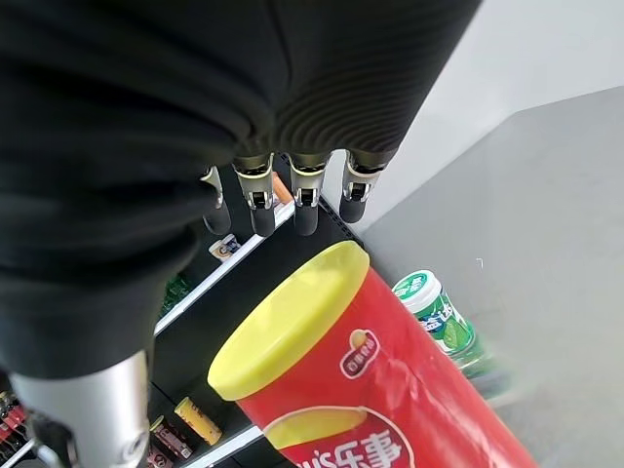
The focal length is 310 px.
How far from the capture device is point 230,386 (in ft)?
0.43

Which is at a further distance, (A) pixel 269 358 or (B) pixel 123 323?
(A) pixel 269 358

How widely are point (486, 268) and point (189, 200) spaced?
440 millimetres

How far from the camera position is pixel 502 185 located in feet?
1.86

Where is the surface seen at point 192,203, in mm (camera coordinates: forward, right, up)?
(63, -21, 9)

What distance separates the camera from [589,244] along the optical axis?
12.98 inches

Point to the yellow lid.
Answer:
(288, 318)

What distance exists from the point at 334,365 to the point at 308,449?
3.5cm

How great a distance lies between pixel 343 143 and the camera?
0.10 m

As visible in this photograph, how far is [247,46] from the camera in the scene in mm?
46

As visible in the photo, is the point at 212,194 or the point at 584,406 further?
the point at 584,406

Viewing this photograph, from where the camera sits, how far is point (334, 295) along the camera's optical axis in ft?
0.42

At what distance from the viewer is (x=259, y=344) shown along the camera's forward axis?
134 mm

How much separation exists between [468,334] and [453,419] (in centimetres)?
23.0

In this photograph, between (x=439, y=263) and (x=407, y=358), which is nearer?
(x=407, y=358)

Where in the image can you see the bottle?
[434,312]

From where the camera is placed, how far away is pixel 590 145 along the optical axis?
48.8cm

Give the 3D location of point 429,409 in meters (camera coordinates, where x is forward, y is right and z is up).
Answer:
(0.129, 0.056, -0.067)
